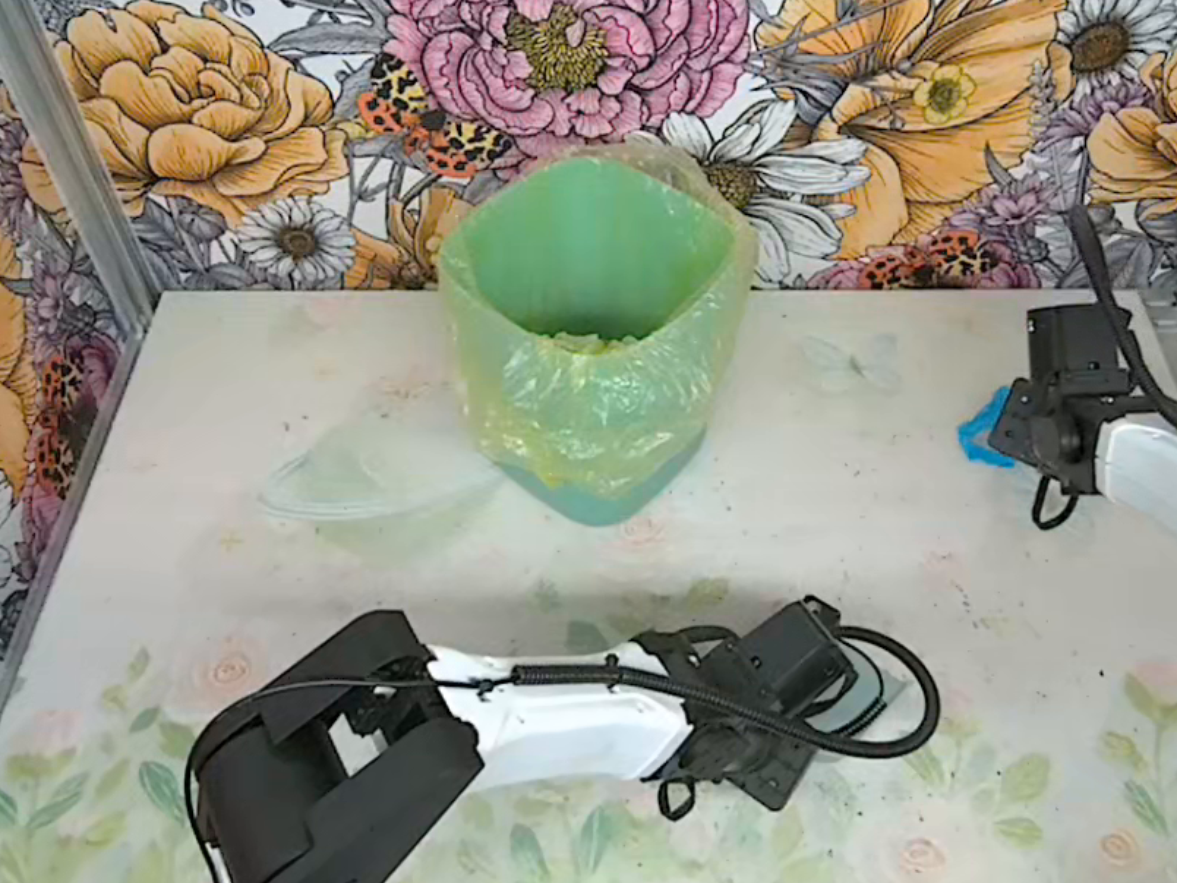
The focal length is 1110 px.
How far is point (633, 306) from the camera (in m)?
1.08
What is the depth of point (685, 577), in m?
1.01
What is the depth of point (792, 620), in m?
0.71
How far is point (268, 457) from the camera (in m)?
1.09
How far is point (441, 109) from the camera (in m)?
1.08
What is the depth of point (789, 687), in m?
0.72
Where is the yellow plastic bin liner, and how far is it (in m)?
(596, 299), 1.073 m
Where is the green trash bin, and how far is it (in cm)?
(598, 300), 107.2 cm
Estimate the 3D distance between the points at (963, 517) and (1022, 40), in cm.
45.4
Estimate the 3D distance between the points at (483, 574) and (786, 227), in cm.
49.5
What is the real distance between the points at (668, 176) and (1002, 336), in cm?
47.9
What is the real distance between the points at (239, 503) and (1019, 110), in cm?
84.6
